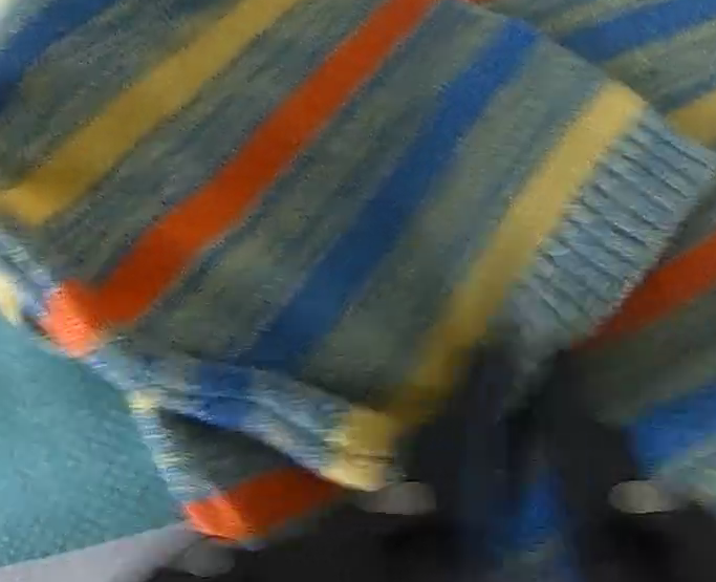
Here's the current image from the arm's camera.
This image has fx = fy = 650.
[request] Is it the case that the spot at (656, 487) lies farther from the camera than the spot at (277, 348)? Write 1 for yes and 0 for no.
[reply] 0
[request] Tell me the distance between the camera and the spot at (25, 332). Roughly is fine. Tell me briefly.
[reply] About 114 millimetres.
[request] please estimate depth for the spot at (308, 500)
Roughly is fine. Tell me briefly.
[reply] Roughly 97 millimetres from the viewpoint.
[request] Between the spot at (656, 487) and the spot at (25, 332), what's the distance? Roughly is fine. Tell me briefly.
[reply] About 111 millimetres apart.
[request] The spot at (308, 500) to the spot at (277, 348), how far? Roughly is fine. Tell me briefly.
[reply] approx 24 millimetres
